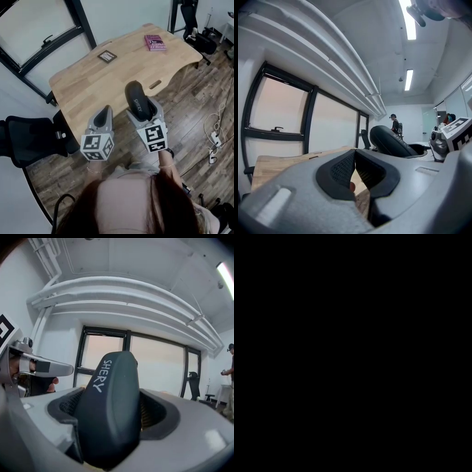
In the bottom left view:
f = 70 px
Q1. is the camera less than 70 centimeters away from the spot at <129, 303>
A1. nope

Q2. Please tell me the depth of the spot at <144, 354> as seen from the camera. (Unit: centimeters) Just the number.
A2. 142.1

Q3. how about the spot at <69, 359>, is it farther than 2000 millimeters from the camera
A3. nope

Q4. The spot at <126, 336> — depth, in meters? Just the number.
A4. 1.330

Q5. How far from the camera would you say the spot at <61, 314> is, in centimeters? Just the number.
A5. 102.3

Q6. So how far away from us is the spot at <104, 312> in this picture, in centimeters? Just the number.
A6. 108.8

